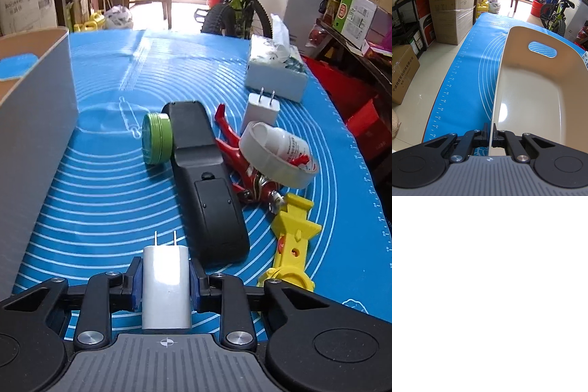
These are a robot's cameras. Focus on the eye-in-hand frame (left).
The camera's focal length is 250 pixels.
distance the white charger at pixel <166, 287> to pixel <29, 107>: 0.152 metres
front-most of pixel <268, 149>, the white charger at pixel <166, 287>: the white charger at pixel <166, 287>
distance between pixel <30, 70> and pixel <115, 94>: 0.187 metres
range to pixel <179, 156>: 0.223 metres
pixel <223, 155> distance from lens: 0.247 metres
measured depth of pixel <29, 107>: 0.144 metres
